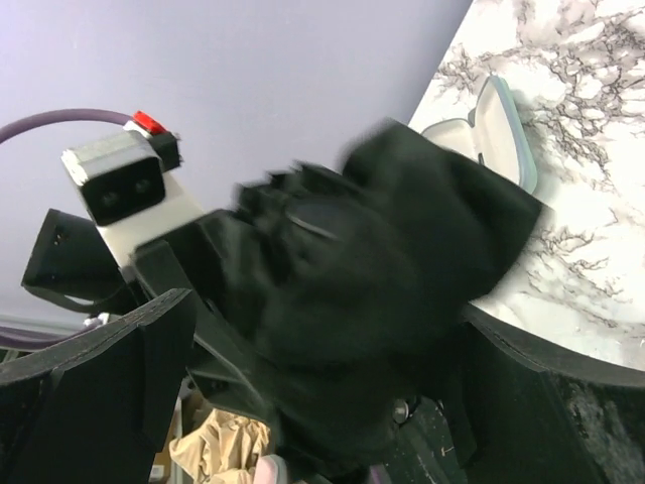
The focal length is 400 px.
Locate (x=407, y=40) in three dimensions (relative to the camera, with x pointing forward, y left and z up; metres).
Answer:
(0.667, -0.140, 0.345)

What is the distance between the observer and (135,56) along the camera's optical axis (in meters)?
0.560

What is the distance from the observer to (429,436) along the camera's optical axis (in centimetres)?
48.3

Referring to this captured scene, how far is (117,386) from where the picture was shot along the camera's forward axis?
0.092 meters

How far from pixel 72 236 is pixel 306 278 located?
230 mm

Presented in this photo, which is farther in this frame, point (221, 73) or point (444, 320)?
point (221, 73)

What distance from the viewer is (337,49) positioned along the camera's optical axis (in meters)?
0.640

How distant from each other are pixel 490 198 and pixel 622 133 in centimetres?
38.9

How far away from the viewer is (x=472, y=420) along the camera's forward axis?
0.333 ft

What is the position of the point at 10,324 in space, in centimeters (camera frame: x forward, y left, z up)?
(68.2, 54.9, -14.0)

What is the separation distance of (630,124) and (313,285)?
0.418m

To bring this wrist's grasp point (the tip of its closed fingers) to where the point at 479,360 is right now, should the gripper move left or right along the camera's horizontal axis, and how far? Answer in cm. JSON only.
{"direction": "right", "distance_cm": 4.4}

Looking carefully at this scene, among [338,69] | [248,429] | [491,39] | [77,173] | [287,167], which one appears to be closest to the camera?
[77,173]

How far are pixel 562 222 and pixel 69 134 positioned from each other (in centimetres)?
66.3

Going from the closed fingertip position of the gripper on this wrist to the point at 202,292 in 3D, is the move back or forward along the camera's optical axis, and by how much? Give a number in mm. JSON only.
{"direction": "forward", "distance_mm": 63}

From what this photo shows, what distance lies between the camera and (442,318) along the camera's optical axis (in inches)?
3.87

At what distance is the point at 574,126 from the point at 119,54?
0.592 meters

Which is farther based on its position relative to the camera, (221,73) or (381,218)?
(221,73)

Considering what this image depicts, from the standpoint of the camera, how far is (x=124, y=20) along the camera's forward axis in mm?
538

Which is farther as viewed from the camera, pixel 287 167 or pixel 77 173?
pixel 287 167

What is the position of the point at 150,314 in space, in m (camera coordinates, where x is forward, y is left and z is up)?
(0.114, 0.050, -0.020)

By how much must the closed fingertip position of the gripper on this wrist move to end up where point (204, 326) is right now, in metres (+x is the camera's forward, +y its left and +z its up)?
(0.055, 0.056, -0.023)

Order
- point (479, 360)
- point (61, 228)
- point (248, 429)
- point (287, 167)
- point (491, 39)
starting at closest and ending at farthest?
point (479, 360) → point (61, 228) → point (491, 39) → point (287, 167) → point (248, 429)

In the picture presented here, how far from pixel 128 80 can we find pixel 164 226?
46.0 cm

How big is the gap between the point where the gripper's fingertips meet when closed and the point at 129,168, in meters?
0.118

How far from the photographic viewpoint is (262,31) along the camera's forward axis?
23.46 inches

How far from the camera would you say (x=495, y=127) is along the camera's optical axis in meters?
0.509
